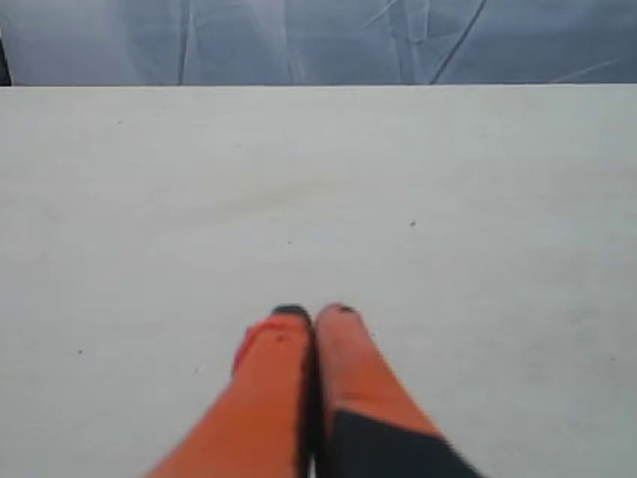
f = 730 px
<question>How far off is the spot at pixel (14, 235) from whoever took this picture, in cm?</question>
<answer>Roughly 48.5 cm from the viewpoint.</answer>
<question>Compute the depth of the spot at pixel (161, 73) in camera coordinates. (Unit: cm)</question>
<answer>Its depth is about 80.3 cm.</answer>
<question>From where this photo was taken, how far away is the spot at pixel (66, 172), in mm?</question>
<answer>Close to 552 mm.</answer>
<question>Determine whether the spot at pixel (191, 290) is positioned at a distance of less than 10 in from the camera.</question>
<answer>no</answer>
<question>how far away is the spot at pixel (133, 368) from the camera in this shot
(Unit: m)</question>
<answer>I'd estimate 0.390 m.</answer>
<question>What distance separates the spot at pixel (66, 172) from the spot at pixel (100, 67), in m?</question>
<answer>Just about 0.279 m.</answer>
